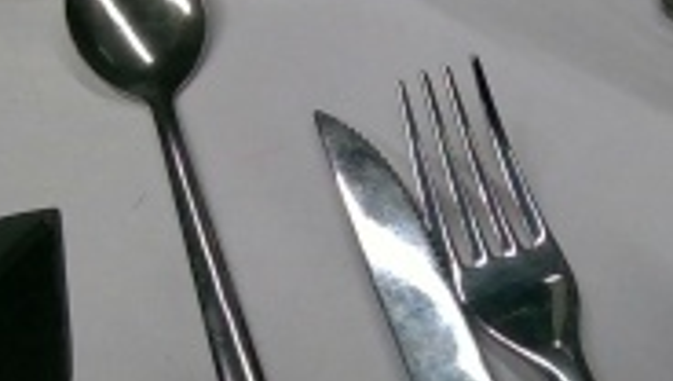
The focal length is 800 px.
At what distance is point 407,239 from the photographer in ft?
0.535

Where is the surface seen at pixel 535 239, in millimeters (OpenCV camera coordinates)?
(40, 10, 161)

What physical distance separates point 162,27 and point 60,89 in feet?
0.103

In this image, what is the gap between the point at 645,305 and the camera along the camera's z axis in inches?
5.92

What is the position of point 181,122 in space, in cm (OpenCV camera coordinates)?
(-3.8, -1.7, 19.5)

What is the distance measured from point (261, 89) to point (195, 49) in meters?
0.022

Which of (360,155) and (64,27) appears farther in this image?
(64,27)

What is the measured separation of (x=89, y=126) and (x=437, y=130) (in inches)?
3.37

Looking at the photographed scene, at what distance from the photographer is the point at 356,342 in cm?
15.1

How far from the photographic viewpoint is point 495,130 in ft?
0.581

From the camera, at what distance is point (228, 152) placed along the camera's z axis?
0.613 ft

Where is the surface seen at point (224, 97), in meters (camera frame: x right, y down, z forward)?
(-0.028, -0.023, 0.199)

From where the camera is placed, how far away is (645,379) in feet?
0.463

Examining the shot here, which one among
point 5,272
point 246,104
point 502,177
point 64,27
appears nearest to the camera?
point 5,272

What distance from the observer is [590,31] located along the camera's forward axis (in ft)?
0.663

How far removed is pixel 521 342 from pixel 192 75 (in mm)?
110

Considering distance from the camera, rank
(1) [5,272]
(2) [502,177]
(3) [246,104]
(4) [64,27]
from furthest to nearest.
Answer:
(4) [64,27] > (3) [246,104] > (2) [502,177] > (1) [5,272]

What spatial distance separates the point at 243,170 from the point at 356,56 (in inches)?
1.78

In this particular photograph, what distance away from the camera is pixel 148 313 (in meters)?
0.161

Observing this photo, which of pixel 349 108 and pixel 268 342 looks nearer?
pixel 268 342

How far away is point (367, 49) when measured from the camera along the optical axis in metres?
0.205

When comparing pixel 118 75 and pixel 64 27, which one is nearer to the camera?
pixel 118 75

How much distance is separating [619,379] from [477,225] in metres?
0.041
